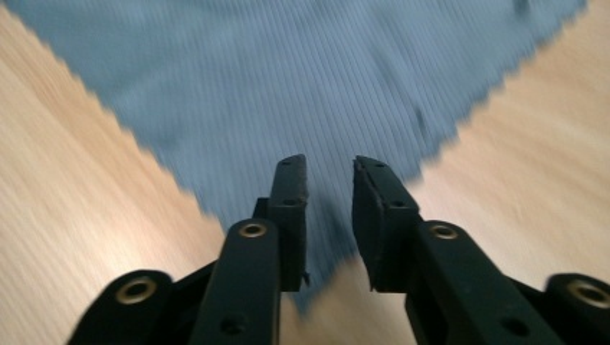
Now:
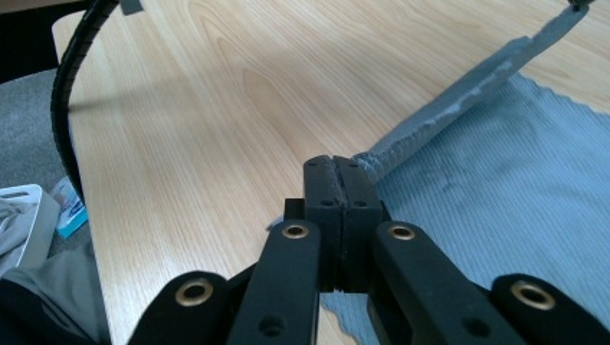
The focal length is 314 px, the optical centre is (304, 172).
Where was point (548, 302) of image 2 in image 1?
on the gripper
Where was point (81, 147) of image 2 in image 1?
out of view
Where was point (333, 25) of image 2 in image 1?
out of view
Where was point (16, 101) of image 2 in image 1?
out of view
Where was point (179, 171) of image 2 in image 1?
out of view
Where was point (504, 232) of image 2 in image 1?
out of view
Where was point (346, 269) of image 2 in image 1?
on the gripper
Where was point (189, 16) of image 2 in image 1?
out of view
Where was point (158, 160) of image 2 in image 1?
out of view
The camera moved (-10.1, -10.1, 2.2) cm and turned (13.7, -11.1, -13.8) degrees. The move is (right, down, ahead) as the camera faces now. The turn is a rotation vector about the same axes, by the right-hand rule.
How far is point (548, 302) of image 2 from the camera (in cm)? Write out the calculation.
Same point in image 1: it moves with the camera, so can't triangulate
Estimated depth: about 5.4 cm
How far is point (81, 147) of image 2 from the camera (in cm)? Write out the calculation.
Same point in image 1: out of view, so can't triangulate
Estimated depth: about 21.9 cm
